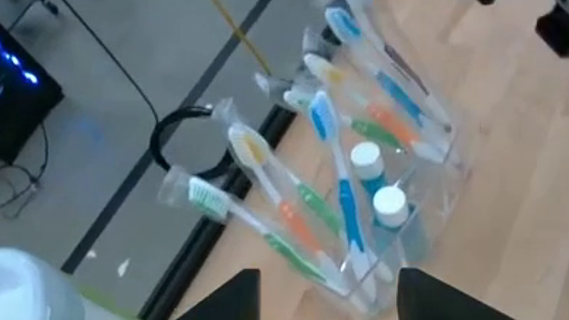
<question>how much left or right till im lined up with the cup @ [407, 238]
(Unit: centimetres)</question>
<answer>8.5cm right</answer>
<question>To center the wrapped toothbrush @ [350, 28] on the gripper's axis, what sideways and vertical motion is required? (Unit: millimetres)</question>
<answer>37mm right and 57mm up</answer>
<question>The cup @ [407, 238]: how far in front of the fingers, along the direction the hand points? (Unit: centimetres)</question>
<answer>roughly 24.1cm</answer>
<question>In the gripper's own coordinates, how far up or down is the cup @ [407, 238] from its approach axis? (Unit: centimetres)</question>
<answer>9.7cm down</answer>
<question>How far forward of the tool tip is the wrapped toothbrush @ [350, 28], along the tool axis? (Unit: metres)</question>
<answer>roughly 0.267m</answer>
